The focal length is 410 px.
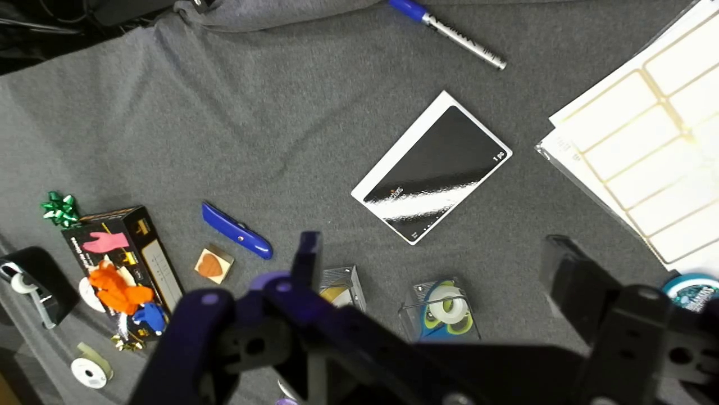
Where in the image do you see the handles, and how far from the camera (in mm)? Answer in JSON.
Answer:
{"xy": [437, 332], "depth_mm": 613}

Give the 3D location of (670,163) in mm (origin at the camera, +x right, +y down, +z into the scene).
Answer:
(391, -51, 518)

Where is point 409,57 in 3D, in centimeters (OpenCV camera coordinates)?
(6.4, -18.9, 52.8)

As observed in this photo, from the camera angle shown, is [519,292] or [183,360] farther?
[519,292]

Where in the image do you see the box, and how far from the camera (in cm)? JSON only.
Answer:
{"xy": [412, 322], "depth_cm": 63.5}

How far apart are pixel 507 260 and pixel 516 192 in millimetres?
109

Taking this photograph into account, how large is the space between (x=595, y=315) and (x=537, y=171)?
0.46m

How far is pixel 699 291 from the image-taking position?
55.4cm

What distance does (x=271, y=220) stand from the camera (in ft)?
2.19

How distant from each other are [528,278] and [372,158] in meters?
0.29

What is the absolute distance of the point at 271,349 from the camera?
115 mm

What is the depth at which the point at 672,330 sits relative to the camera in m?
0.11

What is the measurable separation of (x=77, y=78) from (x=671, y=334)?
77.5cm

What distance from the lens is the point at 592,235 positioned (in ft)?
1.89

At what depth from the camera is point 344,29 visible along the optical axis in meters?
0.53

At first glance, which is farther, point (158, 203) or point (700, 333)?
point (158, 203)

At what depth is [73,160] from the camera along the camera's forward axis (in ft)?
2.29

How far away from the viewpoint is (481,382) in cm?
8.4

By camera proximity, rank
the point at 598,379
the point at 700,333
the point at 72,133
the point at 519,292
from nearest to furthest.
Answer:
the point at 598,379, the point at 700,333, the point at 519,292, the point at 72,133
